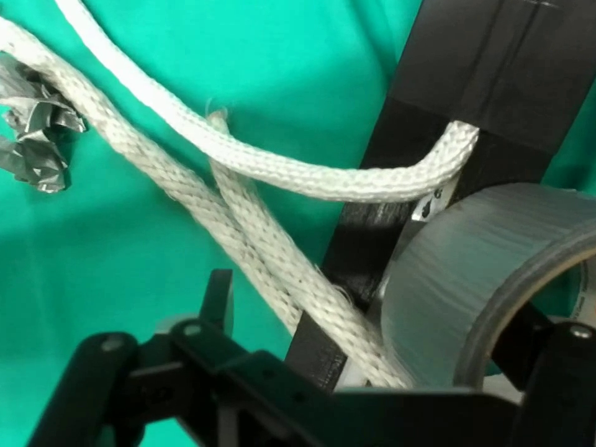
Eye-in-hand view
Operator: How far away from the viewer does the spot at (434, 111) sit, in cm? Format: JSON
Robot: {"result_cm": 19.1}
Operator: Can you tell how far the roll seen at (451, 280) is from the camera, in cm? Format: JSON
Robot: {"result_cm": 15.2}
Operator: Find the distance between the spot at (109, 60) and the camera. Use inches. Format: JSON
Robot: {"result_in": 10.1}
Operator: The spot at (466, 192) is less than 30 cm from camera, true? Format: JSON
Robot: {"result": true}
